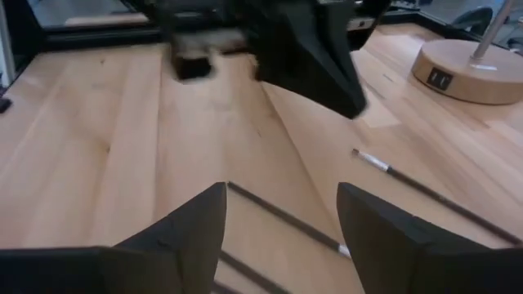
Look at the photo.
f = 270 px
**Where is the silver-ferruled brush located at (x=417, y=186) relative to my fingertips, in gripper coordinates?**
13.1 centimeters to the right / 5.8 centimeters down / 11.4 centimeters forward

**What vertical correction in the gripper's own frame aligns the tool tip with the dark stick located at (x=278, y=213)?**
6.7 centimeters down

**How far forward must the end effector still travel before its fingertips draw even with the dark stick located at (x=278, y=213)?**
8.5 centimeters

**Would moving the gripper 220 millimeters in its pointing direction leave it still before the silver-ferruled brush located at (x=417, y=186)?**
no

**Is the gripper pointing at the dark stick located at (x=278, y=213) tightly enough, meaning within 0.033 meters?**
no

